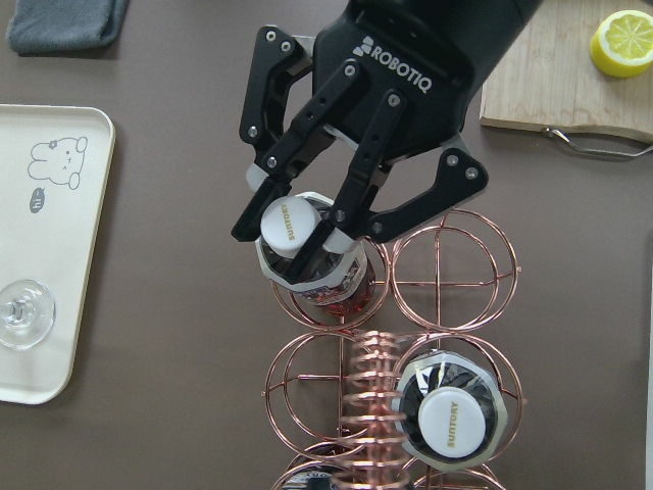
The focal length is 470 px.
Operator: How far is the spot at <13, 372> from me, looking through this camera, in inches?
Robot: Roughly 18.6 inches from the viewpoint.
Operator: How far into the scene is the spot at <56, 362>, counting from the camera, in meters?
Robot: It's 0.469 meters away.
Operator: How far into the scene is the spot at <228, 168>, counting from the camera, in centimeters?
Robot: Looks like 49.4 centimeters.
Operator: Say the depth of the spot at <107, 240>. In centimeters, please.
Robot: The depth is 49.2 centimeters.
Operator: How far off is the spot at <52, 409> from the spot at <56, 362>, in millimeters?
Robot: 45 millimeters or so.
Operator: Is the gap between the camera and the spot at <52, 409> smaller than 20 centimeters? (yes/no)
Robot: No.
